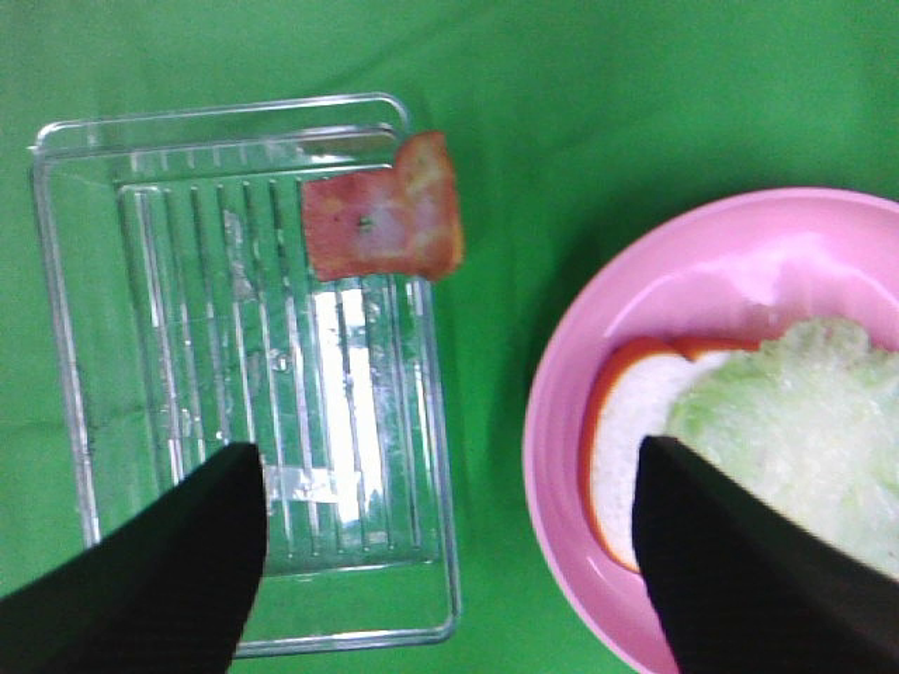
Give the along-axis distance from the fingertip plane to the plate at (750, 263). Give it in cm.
I'd say 17.0 cm.

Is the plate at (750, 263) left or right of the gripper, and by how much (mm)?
Looks like 127 mm right.

